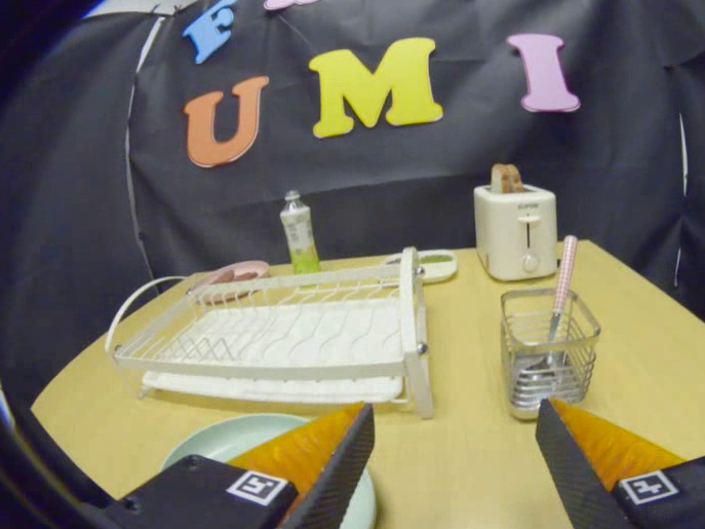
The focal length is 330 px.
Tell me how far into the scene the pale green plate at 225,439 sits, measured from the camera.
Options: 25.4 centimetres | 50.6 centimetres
25.4 centimetres
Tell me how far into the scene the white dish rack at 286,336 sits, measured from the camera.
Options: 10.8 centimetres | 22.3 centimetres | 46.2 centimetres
46.2 centimetres
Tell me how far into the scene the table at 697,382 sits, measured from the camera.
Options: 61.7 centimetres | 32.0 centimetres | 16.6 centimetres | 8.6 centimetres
16.6 centimetres
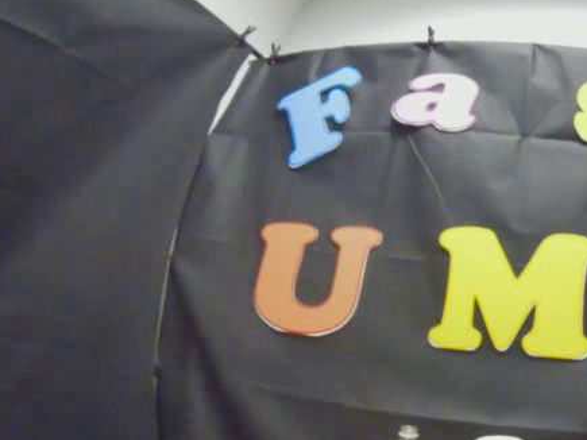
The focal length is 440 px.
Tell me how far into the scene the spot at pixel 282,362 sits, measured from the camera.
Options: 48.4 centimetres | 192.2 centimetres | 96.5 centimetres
96.5 centimetres
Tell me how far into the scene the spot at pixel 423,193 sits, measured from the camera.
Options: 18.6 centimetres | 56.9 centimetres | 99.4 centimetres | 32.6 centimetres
99.4 centimetres
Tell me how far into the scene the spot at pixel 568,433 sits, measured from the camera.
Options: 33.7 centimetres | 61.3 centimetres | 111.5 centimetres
61.3 centimetres
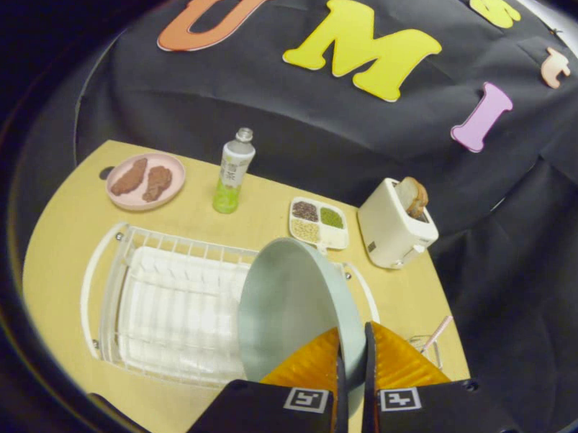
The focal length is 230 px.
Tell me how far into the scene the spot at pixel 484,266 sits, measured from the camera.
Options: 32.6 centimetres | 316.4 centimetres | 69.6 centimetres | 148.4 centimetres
69.6 centimetres
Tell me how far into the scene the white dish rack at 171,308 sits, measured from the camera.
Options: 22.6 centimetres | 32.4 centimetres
32.4 centimetres
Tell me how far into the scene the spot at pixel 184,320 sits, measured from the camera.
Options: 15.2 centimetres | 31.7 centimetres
31.7 centimetres
